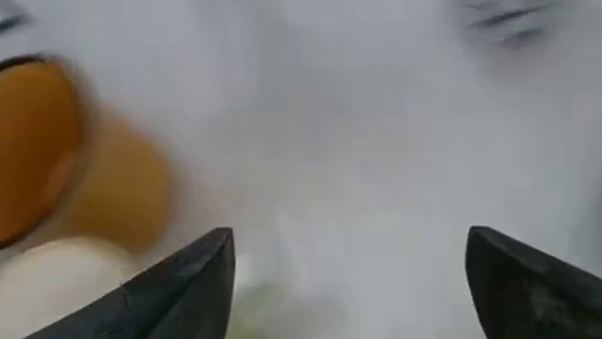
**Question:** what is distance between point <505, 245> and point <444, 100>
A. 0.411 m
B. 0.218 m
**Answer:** B

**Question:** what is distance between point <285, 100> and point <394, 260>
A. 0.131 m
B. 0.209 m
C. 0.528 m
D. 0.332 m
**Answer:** A

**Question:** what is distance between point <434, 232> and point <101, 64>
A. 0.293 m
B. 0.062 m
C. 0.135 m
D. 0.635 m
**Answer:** A

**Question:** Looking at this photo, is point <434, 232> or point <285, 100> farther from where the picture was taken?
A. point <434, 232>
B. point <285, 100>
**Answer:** B

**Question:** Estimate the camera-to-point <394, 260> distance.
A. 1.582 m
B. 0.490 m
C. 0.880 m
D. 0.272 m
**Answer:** D

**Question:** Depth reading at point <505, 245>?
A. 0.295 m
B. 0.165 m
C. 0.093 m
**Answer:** C

